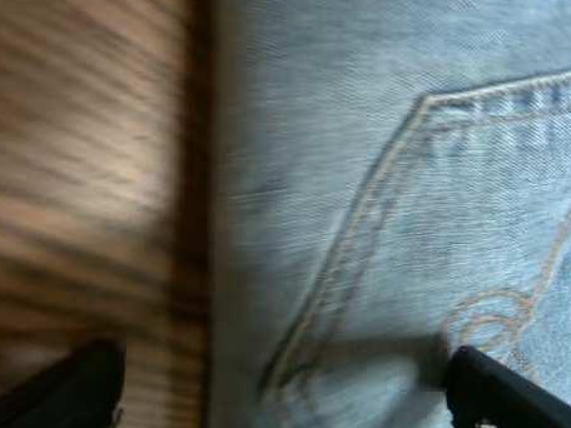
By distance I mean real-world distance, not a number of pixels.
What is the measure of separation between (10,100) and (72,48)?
0.051 feet

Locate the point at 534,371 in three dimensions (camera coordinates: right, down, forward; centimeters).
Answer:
(9.1, 5.7, 14.6)

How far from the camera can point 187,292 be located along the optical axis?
0.339 feet

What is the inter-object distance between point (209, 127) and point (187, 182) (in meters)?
0.014

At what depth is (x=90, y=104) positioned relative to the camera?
85mm

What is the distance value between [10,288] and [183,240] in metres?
0.037

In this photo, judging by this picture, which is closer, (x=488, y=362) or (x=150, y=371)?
(x=488, y=362)

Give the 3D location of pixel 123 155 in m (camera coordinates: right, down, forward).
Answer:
(-0.036, -0.013, 0.090)

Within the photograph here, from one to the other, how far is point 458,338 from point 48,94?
127 mm

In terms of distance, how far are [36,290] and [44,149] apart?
0.030 metres

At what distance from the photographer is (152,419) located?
0.348ft

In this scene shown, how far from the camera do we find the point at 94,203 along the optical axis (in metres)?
0.089

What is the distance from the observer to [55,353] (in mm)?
91

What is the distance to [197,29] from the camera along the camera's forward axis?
0.302 ft

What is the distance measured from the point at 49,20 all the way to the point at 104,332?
0.067m

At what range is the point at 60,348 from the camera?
0.299 ft

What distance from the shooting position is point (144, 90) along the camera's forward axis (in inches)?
3.51

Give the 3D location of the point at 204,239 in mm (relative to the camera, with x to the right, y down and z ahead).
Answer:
(-20, 6, 103)

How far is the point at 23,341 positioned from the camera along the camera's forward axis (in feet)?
0.285
